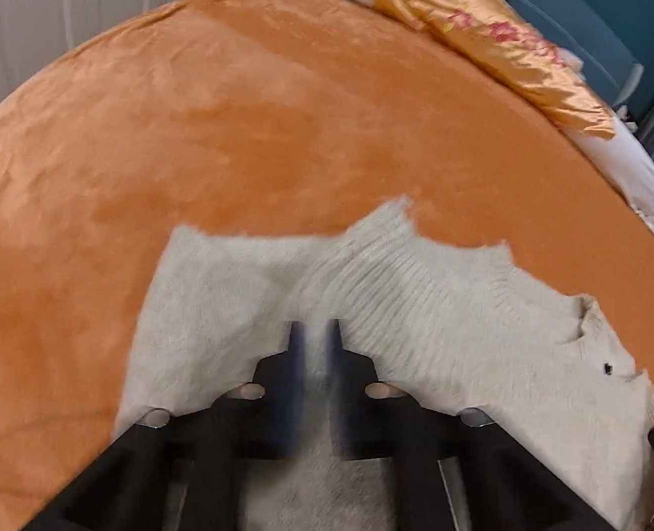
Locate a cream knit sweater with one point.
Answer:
(442, 319)

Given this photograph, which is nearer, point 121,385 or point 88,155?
point 121,385

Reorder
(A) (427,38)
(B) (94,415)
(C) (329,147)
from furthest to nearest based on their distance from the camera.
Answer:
1. (A) (427,38)
2. (C) (329,147)
3. (B) (94,415)

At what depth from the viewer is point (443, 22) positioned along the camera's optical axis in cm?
53.9

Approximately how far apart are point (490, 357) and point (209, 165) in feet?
0.66

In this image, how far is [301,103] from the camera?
245mm

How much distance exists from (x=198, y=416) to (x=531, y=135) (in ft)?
2.06

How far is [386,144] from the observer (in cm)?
25.2

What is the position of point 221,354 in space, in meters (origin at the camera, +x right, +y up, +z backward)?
(-0.040, -0.034, -0.109)

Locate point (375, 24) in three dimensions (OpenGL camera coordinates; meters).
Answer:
(0.104, 0.498, -0.491)

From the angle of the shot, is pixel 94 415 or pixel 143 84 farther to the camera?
pixel 143 84

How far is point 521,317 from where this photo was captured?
0.17 m

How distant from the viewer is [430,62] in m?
0.45

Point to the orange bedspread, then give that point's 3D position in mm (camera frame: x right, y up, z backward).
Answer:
[216,119], at (-83, 110, -203)

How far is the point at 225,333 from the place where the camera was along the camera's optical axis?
0.11 m

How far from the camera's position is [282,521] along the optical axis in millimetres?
87

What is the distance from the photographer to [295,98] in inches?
9.71

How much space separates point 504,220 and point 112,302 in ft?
1.03

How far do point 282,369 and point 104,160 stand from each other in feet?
0.59
